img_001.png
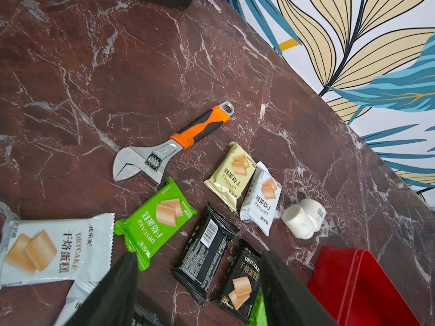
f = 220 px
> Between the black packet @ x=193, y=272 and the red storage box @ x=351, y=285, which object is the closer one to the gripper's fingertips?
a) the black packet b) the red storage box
a)
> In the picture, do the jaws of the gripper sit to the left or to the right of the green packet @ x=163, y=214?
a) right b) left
a)
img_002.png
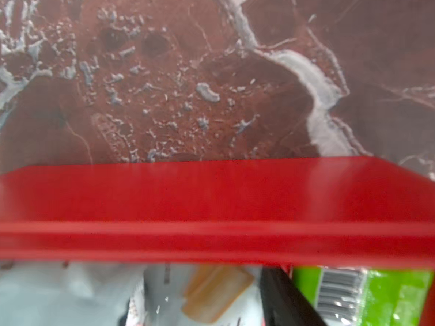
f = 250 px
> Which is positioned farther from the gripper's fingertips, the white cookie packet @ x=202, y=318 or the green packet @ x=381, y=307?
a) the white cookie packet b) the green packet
b)
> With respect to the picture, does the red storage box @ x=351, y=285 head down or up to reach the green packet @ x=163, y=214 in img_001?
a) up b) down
a)
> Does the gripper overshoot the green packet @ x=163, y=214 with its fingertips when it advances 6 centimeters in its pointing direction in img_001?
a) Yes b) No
b)
